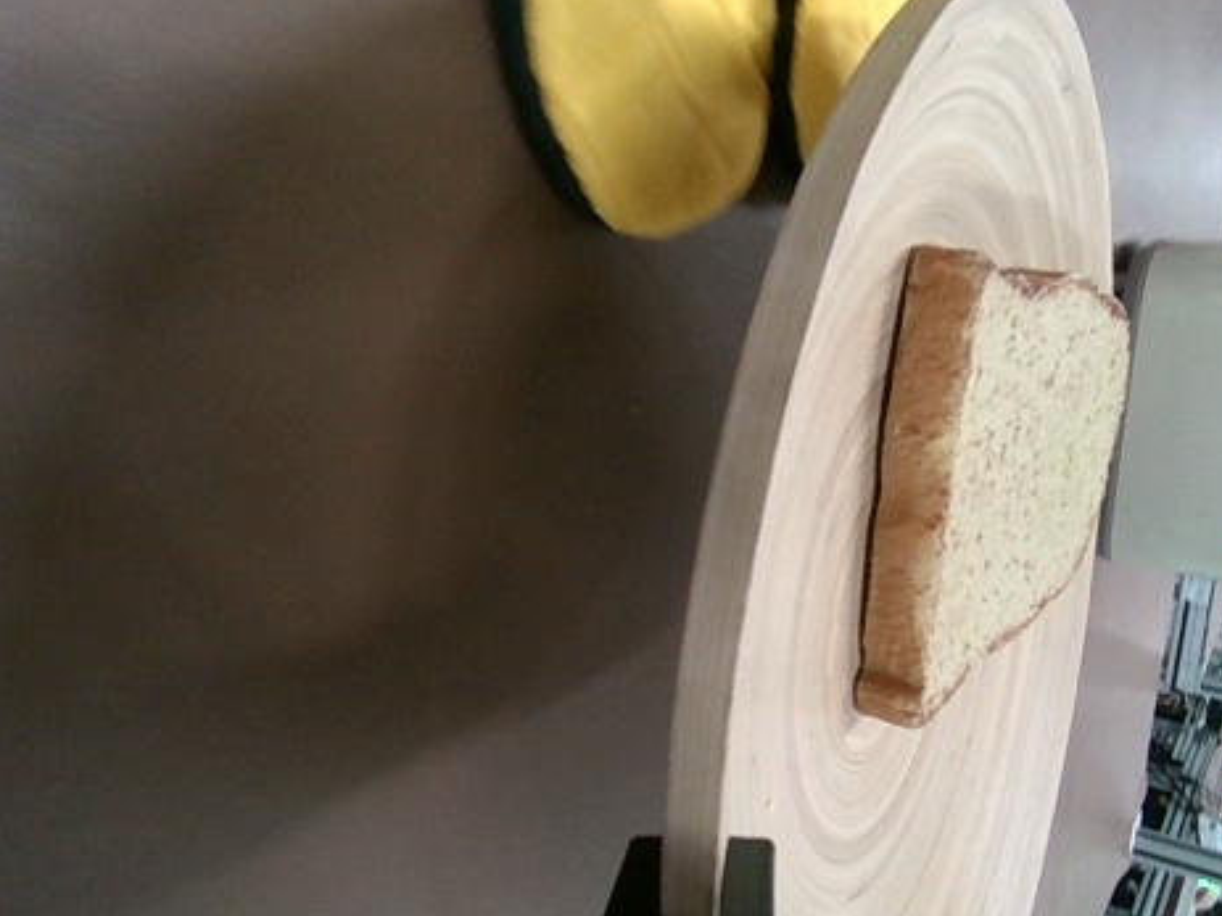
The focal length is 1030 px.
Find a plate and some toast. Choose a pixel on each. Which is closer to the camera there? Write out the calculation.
Plate: at (808, 566), depth: about 21.3 cm
Toast: at (1004, 487), depth: about 27.0 cm
Comparison: 21.3 < 27.0
Closer: plate
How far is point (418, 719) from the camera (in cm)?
22.2
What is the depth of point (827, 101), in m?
0.281
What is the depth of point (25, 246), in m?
0.140
